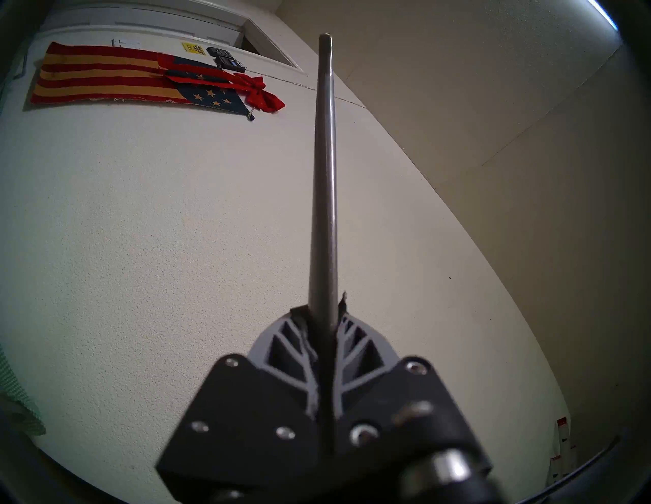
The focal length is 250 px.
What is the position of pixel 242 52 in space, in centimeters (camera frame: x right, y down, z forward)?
(-43.6, -106.3, 121.0)

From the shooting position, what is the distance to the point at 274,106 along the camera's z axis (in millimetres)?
1019

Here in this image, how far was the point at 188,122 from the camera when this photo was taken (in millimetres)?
699

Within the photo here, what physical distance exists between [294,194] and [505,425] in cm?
122.0

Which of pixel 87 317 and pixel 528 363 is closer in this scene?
pixel 87 317

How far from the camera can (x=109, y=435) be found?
0.26 meters

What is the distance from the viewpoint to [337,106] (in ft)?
5.21

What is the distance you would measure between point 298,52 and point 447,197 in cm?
166.0

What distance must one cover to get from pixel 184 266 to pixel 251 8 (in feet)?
9.25

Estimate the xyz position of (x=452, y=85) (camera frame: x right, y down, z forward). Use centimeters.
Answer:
(91.2, -112.9, 155.5)

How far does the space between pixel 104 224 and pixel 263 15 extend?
2708mm

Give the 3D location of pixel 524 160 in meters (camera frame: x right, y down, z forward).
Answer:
(1.300, -0.553, 1.397)

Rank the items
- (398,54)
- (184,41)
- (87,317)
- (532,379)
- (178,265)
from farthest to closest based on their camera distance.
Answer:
(398,54)
(532,379)
(184,41)
(178,265)
(87,317)

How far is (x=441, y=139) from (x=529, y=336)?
154.0cm

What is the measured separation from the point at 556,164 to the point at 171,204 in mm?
1984

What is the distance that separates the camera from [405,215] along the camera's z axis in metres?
1.24

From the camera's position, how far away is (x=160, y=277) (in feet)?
1.44

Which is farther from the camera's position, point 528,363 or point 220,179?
point 528,363

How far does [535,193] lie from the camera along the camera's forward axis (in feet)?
4.60

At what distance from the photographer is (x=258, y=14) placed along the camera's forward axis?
1.95 meters

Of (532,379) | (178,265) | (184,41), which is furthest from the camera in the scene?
(532,379)

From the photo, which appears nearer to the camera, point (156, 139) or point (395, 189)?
point (156, 139)

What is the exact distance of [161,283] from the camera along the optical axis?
433 mm
